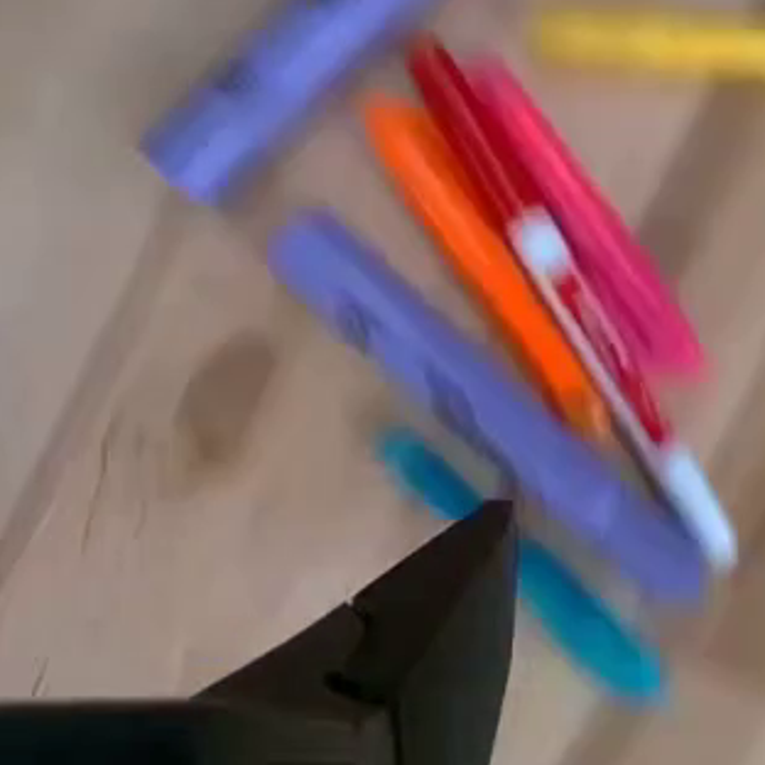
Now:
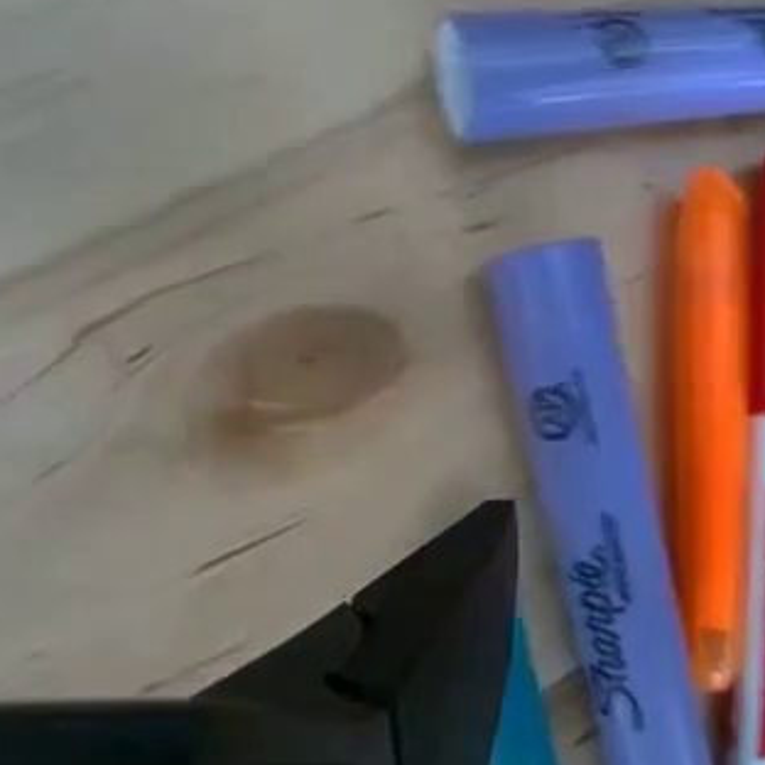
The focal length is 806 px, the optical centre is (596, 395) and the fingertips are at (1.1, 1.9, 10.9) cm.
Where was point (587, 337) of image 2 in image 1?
[342, 266]
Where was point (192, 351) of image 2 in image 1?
[164, 422]
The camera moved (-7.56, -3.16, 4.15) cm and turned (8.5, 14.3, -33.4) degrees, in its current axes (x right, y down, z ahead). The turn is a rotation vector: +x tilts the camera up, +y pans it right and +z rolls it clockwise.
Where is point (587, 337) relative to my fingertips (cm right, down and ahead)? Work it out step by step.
In image 1: (342, 266)
Lens distortion: small
Corrected for the turn = (342, 266) rotated by (-8.5, -14.3, 33.4) degrees = (212, 187)
Shift in x = 212 − 587 = -375 px
Pixels from centre = 212 − 596 = -384 px
Depth = (focal length × move right − pixels from centre × move ahead) ÷ shift = (806 × (-7.56) − (-384) × 4.15) ÷ (-375) = (-6093.36 − (-1593.6)) ÷ (-375) = -4499.76 ÷ (-375) = 12.0 cm
Right of the camera = (x − centre x) × depth ÷ focal length = (587 − 596) × 12.0 ÷ 806 = -0.1 cm
Down from the camera = (y − centre y) × depth ÷ focal length = (337 − 395) × 12.0 ÷ 806 = -0.9 cm
Offset = (right, down, depth) − fingertips = (-0.1, -0.9, 12.0) − (1.1, 1.9, 10.9) = (-1.2, -2.8, 1.1) cm
Is that point where the fingertips would close? no
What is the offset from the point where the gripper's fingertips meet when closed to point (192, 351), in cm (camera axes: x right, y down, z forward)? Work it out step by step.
In image 1: (164, 422)
Lens distortion: small
Corrected for the turn = (164, 422) rotated by (-8.5, -14.3, 33.4) degrees = (-90, 201)
Shift in x = -90 − 192 = -282 px
Pixels from centre = -90 − 596 = -686 px
Depth = (focal length × move right − pixels from centre × move ahead) ÷ shift = (806 × (-7.56) − (-686) × 4.15) ÷ (-282) = (-6093.36 − (-2846.9)) ÷ (-282) = -3246.46 ÷ (-282) = 11.5 cm
Right of the camera = (x − centre x) × depth ÷ focal length = (192 − 596) × 11.5 ÷ 806 = -5.8 cm
Down from the camera = (y − centre y) × depth ÷ focal length = (351 − 395) × 11.5 ÷ 806 = -0.6 cm
Offset = (right, down, depth) − fingertips = (-5.8, -0.6, 11.5) − (1.1, 1.9, 10.9) = (-6.9, -2.5, 0.6) cm
Is that point where the fingertips would close? no
